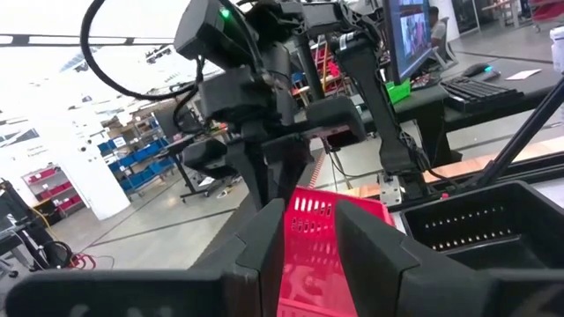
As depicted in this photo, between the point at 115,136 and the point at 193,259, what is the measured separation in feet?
10.626

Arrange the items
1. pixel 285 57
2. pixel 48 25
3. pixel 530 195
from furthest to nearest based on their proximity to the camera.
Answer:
pixel 48 25 > pixel 285 57 > pixel 530 195

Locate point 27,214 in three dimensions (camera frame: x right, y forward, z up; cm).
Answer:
(-221.0, 243.0, -45.9)

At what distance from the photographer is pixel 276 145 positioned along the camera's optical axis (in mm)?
263

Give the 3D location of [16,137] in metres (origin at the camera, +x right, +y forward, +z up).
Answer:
(-3.941, 4.151, 0.343)

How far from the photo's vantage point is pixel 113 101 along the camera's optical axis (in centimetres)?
469.3

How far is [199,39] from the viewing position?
0.822 feet

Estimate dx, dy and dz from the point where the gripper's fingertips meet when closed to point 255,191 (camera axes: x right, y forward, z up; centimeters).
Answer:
(-3.8, 16.1, -1.0)

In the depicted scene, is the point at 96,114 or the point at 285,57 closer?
the point at 285,57

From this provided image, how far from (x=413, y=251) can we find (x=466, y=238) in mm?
272

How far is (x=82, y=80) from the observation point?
14.295 feet

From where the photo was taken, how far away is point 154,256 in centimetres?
290.8

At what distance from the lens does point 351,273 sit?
8.7 centimetres

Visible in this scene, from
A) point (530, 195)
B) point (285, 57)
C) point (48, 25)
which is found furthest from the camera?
point (48, 25)

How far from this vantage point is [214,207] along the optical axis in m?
3.512

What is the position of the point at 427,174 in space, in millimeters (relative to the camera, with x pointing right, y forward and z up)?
(375, 744, -36)

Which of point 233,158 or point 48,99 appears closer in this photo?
point 233,158

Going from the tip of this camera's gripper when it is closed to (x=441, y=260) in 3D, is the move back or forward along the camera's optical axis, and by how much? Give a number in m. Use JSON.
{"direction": "back", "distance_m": 0.047}

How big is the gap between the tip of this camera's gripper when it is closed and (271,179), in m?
0.162

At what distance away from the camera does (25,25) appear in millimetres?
3679

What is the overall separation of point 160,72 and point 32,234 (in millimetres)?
3111

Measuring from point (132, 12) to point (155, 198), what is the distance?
2969 millimetres

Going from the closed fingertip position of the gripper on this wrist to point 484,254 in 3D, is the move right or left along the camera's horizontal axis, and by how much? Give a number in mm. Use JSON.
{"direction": "right", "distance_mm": 185}

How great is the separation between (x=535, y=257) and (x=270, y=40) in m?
0.338

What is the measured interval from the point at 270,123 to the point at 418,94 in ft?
3.077

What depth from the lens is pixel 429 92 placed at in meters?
1.011
